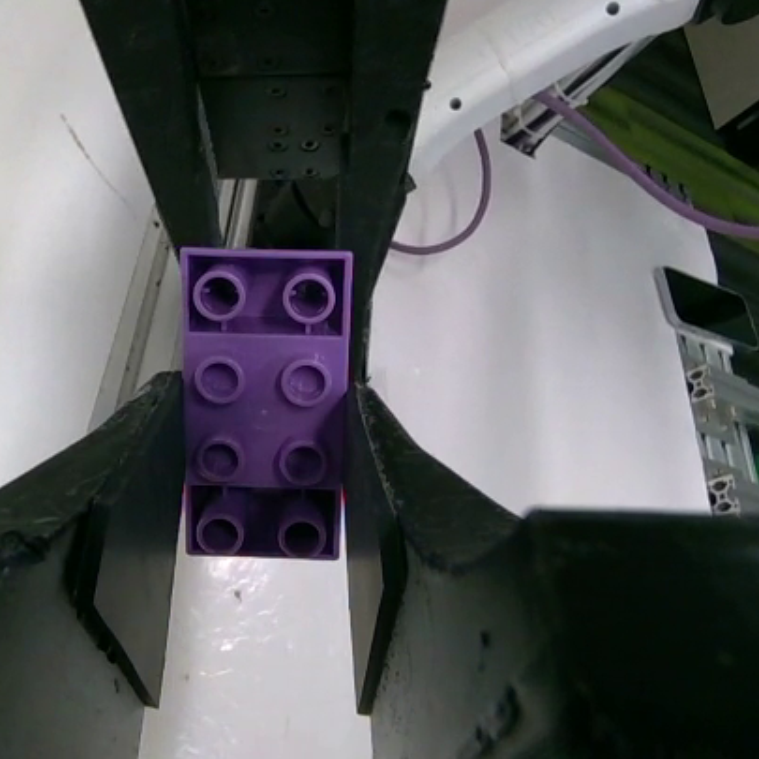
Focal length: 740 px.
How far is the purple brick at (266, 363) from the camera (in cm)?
15.4
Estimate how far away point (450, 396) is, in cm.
59.9
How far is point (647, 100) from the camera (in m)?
2.975
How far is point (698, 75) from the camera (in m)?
3.363
